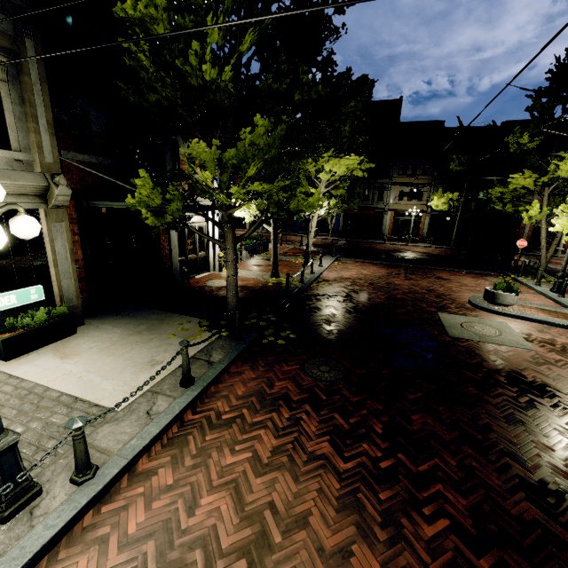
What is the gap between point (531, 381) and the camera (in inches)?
241

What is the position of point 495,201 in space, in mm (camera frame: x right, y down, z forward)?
(11401, -4422, 15297)

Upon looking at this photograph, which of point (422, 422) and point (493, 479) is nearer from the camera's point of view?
point (493, 479)

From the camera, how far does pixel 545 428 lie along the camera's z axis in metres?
4.78

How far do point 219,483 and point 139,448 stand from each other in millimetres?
1214

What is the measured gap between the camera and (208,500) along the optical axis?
11.1ft

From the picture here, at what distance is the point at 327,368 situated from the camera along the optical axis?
6.24 meters

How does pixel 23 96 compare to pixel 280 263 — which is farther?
pixel 280 263

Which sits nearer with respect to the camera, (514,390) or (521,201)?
(514,390)

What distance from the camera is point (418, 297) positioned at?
11.6 m

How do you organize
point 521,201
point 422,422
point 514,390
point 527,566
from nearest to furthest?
point 527,566
point 422,422
point 514,390
point 521,201

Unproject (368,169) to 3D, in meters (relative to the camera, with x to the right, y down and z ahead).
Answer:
(9.71, -13.06, 32.53)

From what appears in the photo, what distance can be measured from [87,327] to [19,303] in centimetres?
514

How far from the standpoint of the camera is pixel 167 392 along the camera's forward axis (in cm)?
504

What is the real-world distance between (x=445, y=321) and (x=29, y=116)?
11955 mm

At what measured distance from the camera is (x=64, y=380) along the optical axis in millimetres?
5258

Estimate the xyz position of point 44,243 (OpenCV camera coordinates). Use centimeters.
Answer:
(-553, -93, 657)

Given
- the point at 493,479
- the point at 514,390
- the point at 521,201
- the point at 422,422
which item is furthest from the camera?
the point at 521,201

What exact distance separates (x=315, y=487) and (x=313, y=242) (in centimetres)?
2505

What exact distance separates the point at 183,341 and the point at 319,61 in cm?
661

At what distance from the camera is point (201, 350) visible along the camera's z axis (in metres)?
6.53

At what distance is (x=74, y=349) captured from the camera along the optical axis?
6.34 meters

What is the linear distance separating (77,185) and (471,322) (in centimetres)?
1219
